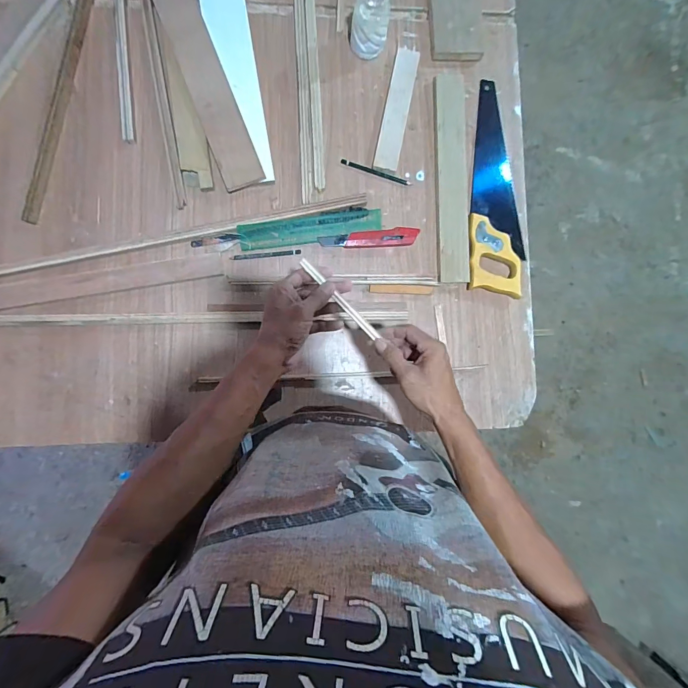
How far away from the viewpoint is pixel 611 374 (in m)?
1.472

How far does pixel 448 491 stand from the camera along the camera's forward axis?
333mm

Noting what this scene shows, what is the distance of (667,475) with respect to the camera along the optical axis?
150.0 centimetres

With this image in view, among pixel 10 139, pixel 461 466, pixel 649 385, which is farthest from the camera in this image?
pixel 649 385

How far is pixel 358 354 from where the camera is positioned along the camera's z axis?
672mm

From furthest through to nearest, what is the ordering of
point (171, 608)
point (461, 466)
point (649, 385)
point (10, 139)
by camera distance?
1. point (649, 385)
2. point (10, 139)
3. point (461, 466)
4. point (171, 608)

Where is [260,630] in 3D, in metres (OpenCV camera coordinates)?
(-0.039, 0.134, 0.178)

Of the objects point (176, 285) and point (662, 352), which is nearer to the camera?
point (176, 285)

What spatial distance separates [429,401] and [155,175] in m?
0.605

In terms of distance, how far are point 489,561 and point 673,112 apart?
80.00 inches

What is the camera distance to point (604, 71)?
58.28 inches

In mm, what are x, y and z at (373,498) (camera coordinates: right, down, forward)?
(23, 119, 294)

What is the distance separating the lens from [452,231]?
2.207 feet

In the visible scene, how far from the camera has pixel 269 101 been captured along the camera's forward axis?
667 mm

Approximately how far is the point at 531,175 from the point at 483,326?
1113 mm

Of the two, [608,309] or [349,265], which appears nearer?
[349,265]

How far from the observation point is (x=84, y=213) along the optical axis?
25.47 inches

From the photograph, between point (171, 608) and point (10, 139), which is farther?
point (10, 139)

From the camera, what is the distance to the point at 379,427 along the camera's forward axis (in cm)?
42.6

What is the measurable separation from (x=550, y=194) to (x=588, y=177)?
0.176 metres

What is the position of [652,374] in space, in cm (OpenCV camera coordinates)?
(120.9, 11.6, 147.6)

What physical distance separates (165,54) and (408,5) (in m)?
0.463
